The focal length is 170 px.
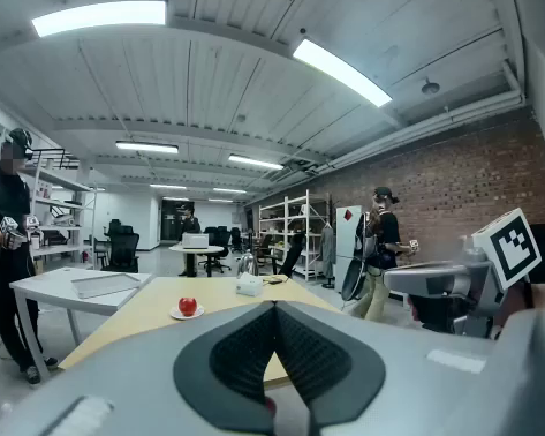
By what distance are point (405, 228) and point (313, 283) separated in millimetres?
2018

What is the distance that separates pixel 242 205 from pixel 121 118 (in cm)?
474.0

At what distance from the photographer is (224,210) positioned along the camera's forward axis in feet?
20.53

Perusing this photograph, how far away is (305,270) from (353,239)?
1365 mm

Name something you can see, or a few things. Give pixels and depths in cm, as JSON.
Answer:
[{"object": "apple", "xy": [186, 306], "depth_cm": 62.3}]

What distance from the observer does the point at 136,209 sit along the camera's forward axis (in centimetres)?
499.0

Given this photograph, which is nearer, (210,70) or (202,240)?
(210,70)

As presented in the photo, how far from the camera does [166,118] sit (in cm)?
235.3

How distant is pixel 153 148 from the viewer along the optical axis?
2.62 meters

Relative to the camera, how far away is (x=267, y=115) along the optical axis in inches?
97.43

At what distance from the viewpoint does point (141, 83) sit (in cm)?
153.1

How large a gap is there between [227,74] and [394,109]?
2.33m

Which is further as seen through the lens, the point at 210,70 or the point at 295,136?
the point at 295,136

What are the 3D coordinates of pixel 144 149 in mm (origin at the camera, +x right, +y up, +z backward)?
(-2298, 1236, -2594)

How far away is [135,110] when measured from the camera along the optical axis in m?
2.00

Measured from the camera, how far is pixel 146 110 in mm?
2066

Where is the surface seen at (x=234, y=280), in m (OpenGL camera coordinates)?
(-0.272, -0.450, -1.187)
